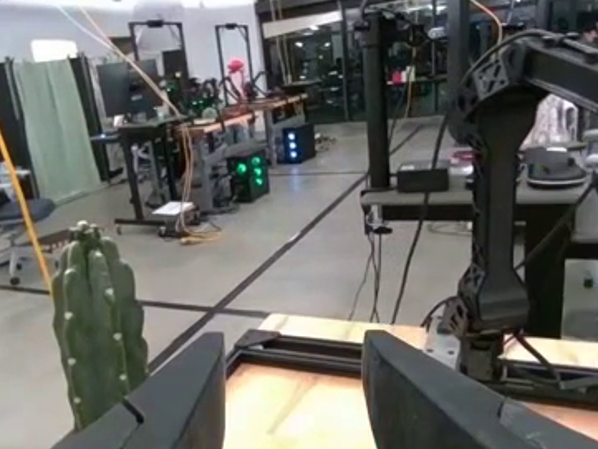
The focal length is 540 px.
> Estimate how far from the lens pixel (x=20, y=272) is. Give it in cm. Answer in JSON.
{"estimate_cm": 404.3}
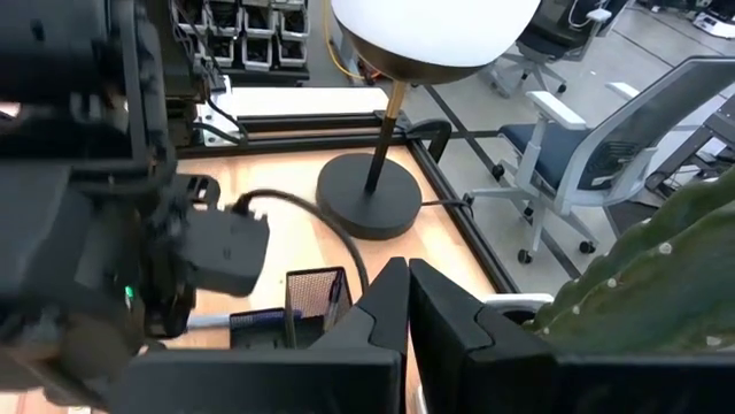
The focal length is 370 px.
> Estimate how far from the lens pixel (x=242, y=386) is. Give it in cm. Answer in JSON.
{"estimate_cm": 3.5}
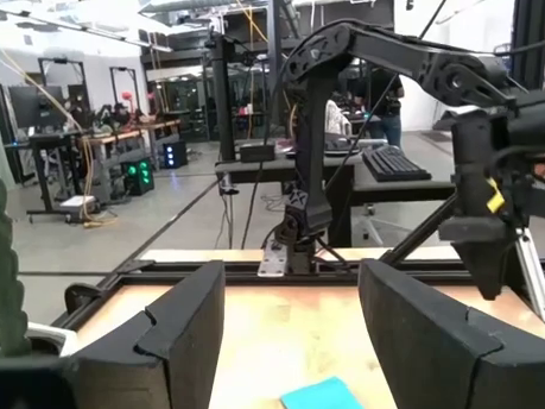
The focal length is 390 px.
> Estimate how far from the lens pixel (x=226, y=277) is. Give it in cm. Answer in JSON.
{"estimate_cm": 75.2}
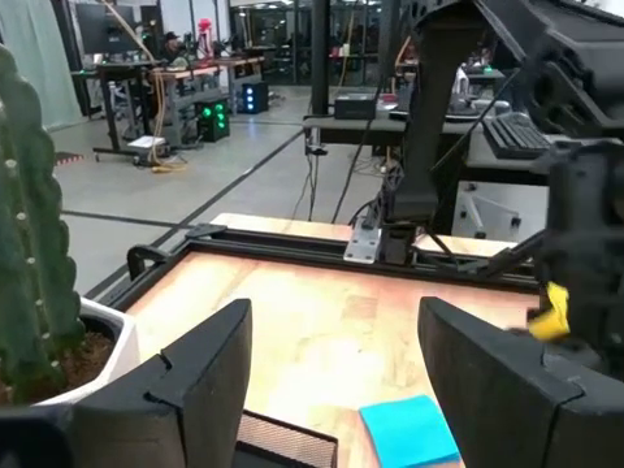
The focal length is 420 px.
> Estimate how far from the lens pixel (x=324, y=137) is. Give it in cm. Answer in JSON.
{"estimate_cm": 117.9}
